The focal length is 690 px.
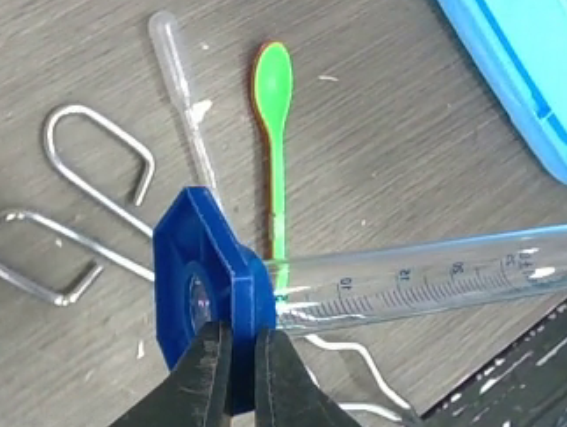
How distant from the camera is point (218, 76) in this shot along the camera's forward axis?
304 mm

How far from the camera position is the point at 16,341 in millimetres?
269

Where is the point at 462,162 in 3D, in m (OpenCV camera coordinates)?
(0.092, -0.026, 0.364)

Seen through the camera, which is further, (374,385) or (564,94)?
(564,94)

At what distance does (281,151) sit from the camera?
30.8 cm

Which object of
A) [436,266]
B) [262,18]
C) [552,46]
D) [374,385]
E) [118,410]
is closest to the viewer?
[436,266]

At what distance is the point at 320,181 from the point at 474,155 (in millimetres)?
93

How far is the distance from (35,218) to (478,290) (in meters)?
0.17

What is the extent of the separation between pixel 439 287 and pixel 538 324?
242mm

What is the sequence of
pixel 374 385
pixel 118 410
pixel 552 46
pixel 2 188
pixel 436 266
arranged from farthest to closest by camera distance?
pixel 552 46, pixel 374 385, pixel 118 410, pixel 2 188, pixel 436 266

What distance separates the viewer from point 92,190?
10.93 inches

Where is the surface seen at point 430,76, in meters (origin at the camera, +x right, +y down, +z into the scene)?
(0.073, -0.068, 0.354)

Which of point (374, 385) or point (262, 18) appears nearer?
point (262, 18)

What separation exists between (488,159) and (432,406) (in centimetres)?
13.4

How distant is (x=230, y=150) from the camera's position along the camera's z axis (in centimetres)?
30.7

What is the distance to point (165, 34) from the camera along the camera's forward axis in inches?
11.46

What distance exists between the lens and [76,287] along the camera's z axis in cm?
27.9

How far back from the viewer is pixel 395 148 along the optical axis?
1.134 ft

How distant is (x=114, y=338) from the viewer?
0.941 ft

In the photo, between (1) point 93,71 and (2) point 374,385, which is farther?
(2) point 374,385

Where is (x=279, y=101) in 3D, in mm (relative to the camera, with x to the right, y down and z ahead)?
(-2, -49, 309)

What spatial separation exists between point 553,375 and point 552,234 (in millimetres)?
223

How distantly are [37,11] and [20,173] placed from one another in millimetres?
64
